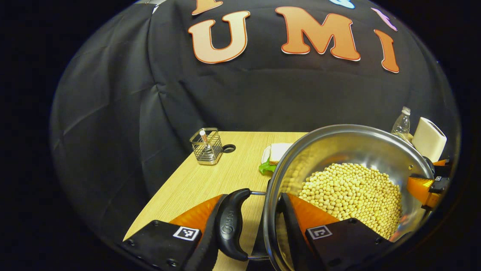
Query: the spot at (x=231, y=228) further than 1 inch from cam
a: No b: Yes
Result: b
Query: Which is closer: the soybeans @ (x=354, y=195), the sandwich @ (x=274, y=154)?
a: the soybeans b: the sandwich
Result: a
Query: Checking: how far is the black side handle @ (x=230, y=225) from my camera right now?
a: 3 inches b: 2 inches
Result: a
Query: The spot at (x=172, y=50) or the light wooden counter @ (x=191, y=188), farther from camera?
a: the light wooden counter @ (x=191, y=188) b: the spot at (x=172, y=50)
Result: b
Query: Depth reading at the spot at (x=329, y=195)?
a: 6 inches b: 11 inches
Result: a
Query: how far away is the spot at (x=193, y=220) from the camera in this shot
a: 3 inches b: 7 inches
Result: a
